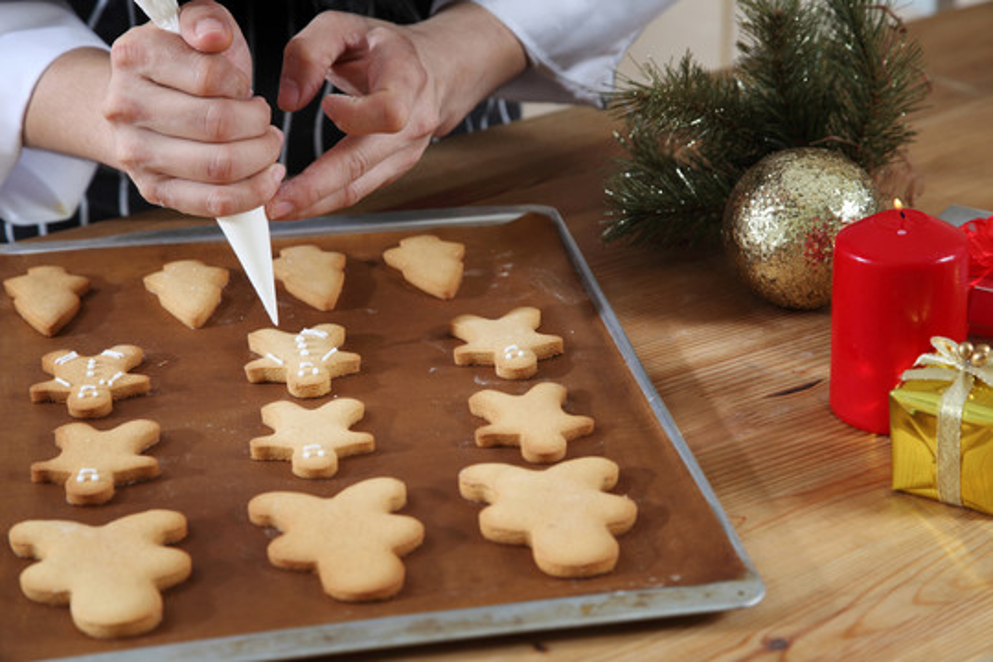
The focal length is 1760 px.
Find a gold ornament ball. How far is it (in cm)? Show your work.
Position in the image: (795, 223)
Endpoints: (758, 293), (832, 151)
Size in pixels = sqrt((832 - 758)^2 + (293 - 151)^2) = 160 px
Actual size ≈ 8.1 cm
Depth = focal length * actual size / size in pixels = 1760 * 8.1 / 160 = 89.1 cm
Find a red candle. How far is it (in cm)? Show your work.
Position in the image: (890, 306)
Endpoints: (850, 423), (924, 214)
Size in pixels = sqrt((924 - 850)^2 + (423 - 214)^2) = 222 px
Actual size ≈ 10.0 cm
Depth = focal length * actual size / size in pixels = 1760 * 10.0 / 222 = 79.3 cm
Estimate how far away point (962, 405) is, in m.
0.76
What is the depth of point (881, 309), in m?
0.79
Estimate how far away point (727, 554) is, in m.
0.74
